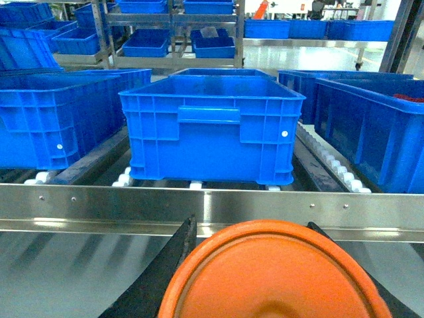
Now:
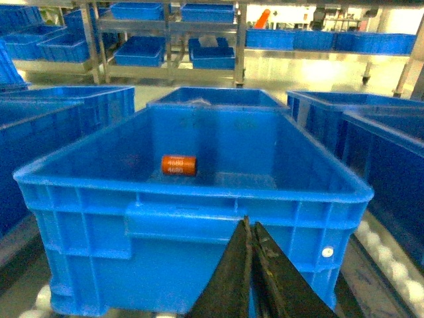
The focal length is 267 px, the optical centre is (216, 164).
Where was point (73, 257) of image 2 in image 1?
[146, 141]
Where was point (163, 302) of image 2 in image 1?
[195, 171]
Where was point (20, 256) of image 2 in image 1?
[101, 162]
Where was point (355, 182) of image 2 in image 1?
[299, 94]
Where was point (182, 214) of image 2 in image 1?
[207, 108]
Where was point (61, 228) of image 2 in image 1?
[142, 123]
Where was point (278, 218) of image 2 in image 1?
[257, 111]
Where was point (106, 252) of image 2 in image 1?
[165, 137]
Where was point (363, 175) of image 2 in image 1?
[328, 121]
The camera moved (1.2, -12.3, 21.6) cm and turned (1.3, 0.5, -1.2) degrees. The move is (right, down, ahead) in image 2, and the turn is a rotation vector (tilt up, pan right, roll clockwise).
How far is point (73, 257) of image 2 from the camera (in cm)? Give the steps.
Same point in image 1: (146, 141)
Lens distortion: small
With the camera's turn undone = (146, 141) rotated by (-1.3, -0.5, 1.2) degrees = (144, 146)
Disparity in y = 146 − 257 = -111 px
Pixels from centre = 146 − 164 = -18 px
Depth = (focal length × move down − pixels from centre × move ahead) / disparity = (267 × (-12.3) − (-18) × 21.6) / (-111) = (-3284.1 − (-388.8)) / (-111) = -2895.3 / (-111) = 26.1 cm
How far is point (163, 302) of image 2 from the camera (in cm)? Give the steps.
Same point in image 1: (195, 171)
Lens distortion: small
With the camera's turn undone = (195, 171) rotated by (-1.3, -0.5, 1.2) degrees = (192, 177)
Disparity in y = 177 − 302 = -125 px
Pixels from centre = 177 − 164 = 13 px
Depth = (focal length × move down − pixels from centre × move ahead) / disparity = (267 × (-12.3) − 13 × 21.6) / (-125) = (-3284.1 − 280.8) / (-125) = -3564.9 / (-125) = 28.5 cm
